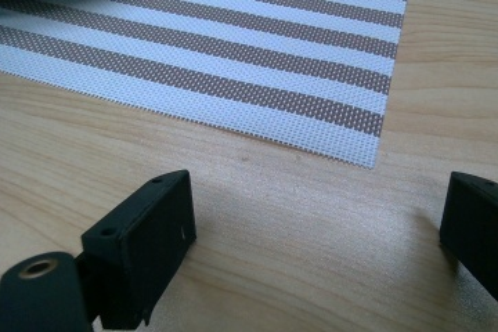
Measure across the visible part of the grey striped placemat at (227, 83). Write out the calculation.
Physical size: about 15.1 cm
Edges: (49, 83), (389, 83)
Size in pixels = 389 - 49 = 340 px
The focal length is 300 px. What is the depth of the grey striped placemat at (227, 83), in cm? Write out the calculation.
Depth = focal length * physical size / size in pixels = 300 * 15.1 / 340 = 13.3 cm
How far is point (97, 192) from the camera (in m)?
0.108
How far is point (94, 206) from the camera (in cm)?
10.5
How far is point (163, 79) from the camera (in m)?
0.133
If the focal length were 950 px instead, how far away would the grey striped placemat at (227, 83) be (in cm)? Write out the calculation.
Depth = focal length * physical size / size in pixels = 950 * 15.1 / 340 = 42.2 cm
